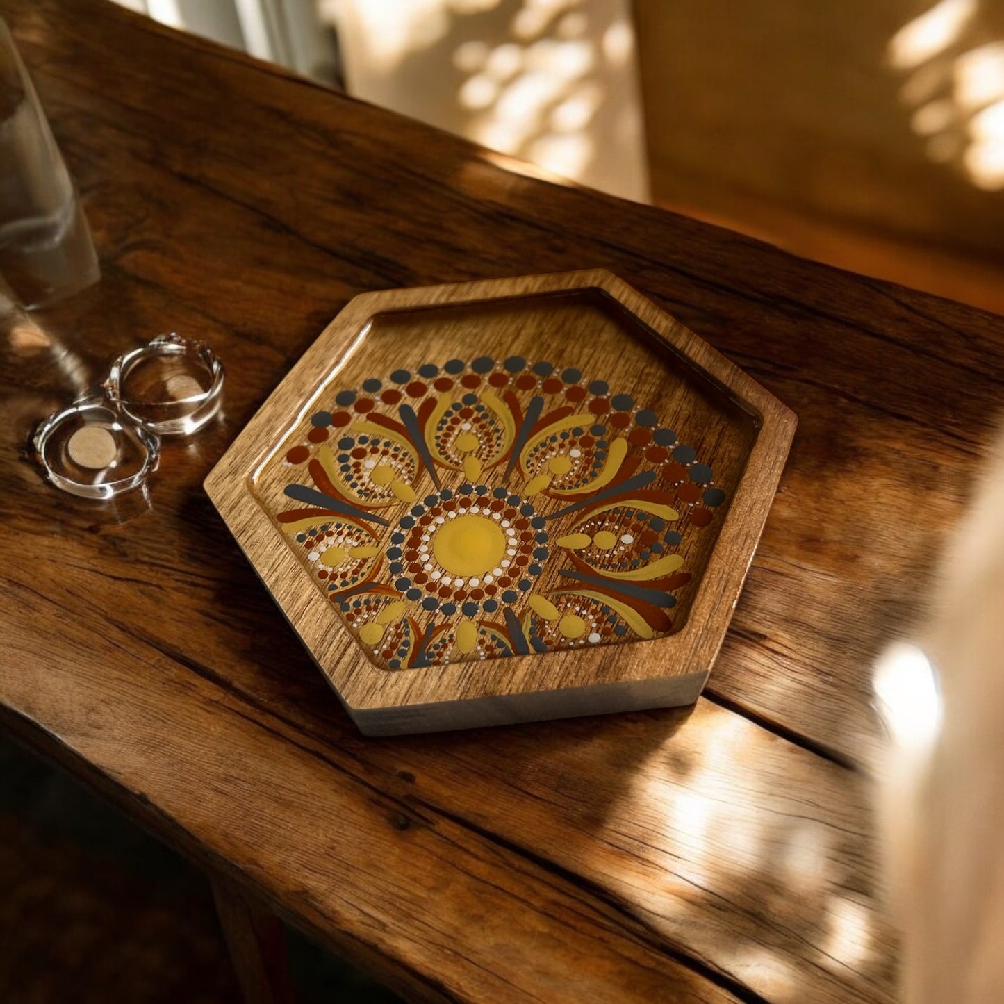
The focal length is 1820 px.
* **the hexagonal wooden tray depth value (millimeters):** 353
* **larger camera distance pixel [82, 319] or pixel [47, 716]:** pixel [82, 319]
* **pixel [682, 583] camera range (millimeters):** 336
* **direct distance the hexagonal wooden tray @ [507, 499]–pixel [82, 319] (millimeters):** 119
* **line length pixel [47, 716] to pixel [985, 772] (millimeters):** 170
